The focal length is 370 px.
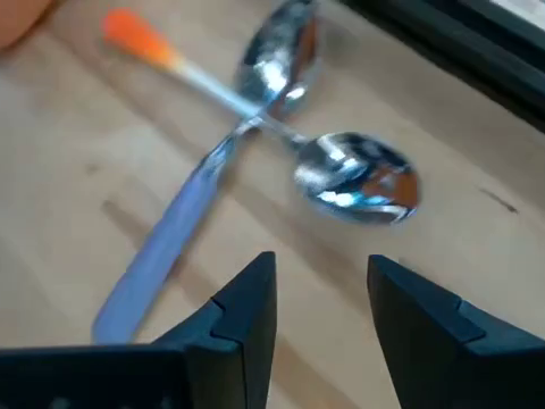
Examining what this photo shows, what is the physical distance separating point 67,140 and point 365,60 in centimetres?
14.7

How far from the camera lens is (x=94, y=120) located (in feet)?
0.61

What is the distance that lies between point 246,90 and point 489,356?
0.447 feet

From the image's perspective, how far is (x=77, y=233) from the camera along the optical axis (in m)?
0.18

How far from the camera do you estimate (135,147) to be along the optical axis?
0.18 m

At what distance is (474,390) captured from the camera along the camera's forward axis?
0.176 ft

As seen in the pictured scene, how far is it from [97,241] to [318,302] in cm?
10.6

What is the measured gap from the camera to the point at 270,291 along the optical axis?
0.273ft

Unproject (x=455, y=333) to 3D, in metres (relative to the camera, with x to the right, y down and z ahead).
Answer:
(0.031, 0.022, 0.060)

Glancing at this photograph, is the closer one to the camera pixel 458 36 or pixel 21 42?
pixel 458 36

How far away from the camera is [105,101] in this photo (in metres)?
0.18

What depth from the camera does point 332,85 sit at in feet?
0.52

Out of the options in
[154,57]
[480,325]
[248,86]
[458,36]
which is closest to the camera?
[480,325]

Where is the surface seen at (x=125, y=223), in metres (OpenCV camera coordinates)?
(-0.067, 0.009, 0.172)

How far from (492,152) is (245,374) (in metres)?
0.13

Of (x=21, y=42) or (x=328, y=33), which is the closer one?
(x=328, y=33)

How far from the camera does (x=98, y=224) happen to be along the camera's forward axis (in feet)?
0.58
